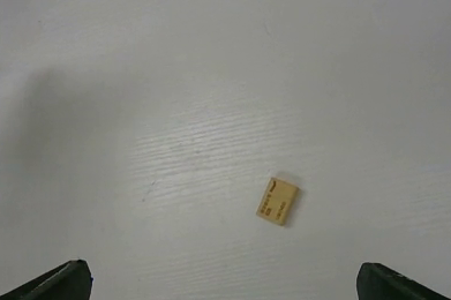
Lateral shift needed to align the end effector with the small tan rectangular eraser? Answer in cm. Digits only. Use signs: + is right.
Answer: 4.0
What's the remaining forward stroke to the small tan rectangular eraser? Answer in cm. Digits only.
Answer: 14.7
